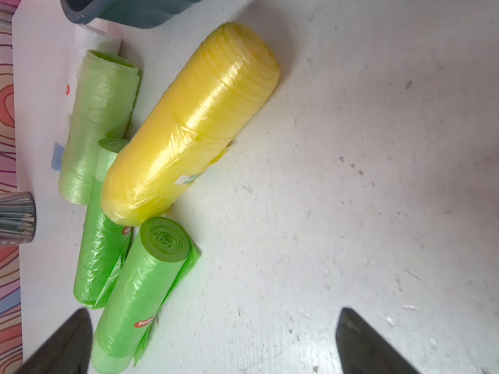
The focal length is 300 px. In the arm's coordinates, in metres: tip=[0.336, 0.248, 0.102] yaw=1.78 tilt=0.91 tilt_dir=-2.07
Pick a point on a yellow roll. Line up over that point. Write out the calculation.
Yellow roll: pixel (226, 81)
Spot straight below the gripper: (331, 267)
Error right in the picture ~ -0.038 m
Error up in the picture ~ 0.094 m
Picture right, in the arm's axes = (cos(yaw), sin(yaw)) = (cos(1.78), sin(1.78)) = (-0.208, 0.978)
Picture up, in the arm's axes = (-sin(yaw), cos(yaw)) = (-0.978, -0.208)
Move = error right * picture right + error up * picture up = -0.038 * (-0.208, 0.978) + 0.094 * (-0.978, -0.208) = (-0.084, -0.057) m
New position = tip + move = (0.336, 0.248) + (-0.084, -0.057) = (0.252, 0.191) m
Length of the move = sqrt((-0.084)**2 + (-0.057)**2) = 0.102 m
Lined up to begin with (within 0.02 m)? 0.102 >= 0.02, so no
